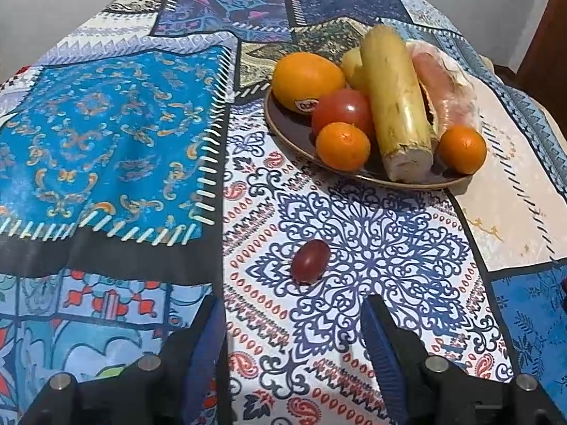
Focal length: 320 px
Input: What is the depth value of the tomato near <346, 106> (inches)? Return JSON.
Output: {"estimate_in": 8.1}
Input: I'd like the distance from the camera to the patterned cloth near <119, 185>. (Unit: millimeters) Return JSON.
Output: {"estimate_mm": 192}
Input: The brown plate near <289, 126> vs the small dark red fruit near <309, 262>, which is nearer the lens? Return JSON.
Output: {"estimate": "small dark red fruit"}
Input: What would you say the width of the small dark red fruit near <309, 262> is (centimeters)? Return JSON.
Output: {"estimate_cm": 1.9}
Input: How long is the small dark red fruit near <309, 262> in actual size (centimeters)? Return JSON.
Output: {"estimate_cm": 2.8}
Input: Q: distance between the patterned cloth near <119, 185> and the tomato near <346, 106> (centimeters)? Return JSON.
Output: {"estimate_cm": 16.5}
